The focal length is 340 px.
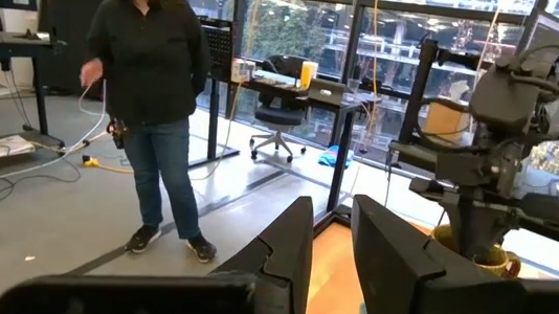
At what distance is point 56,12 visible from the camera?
152.61 inches

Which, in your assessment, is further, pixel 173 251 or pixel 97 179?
pixel 97 179

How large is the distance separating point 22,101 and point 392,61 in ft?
13.928

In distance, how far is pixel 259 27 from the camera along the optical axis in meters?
3.997

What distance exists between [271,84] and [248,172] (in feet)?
3.522

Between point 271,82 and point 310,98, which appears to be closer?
point 310,98

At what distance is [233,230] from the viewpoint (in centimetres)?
241.0

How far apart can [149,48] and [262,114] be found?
2.102m

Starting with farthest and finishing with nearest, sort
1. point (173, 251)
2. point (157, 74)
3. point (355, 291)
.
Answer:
point (173, 251), point (157, 74), point (355, 291)

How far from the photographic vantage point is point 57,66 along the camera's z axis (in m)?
4.217

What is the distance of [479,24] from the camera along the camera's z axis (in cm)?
289.9

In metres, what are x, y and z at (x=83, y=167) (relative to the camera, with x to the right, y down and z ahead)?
(-1.710, 0.094, 3.071)

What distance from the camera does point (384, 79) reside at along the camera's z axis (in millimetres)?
3396

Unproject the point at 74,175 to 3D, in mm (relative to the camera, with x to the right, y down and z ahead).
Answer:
(-1699, 151, 2930)

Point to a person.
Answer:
(154, 86)

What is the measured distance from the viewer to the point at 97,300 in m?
0.036

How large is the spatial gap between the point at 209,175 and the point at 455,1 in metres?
2.789

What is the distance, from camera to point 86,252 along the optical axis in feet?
6.771
